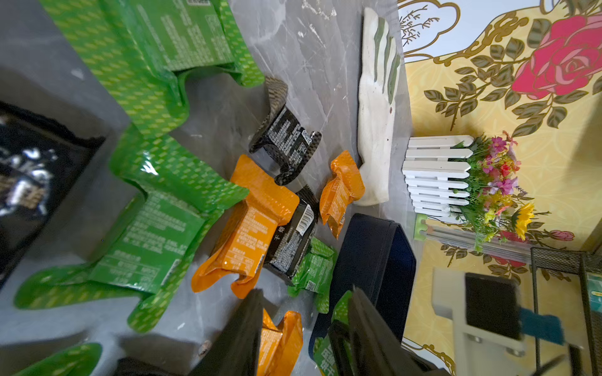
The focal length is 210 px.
Q: Estimate, in the real 3D scene, the distance from the orange packet at (x=280, y=338) to the spot at (x=498, y=206).
A: 49.3 cm.
Q: Where along the depth axis is the spot at (x=143, y=307), counting from the camera?
A: 10.7 cm.
Q: Find the depth of the orange packet at (x=280, y=338).
A: 18.4 cm.
Q: If I'm looking through this camera, how far away is the spot at (x=69, y=227)?
A: 9.5 cm.
Q: how far is the spot at (x=454, y=49) from the spot at (x=216, y=308) in real life
A: 54.4 cm.
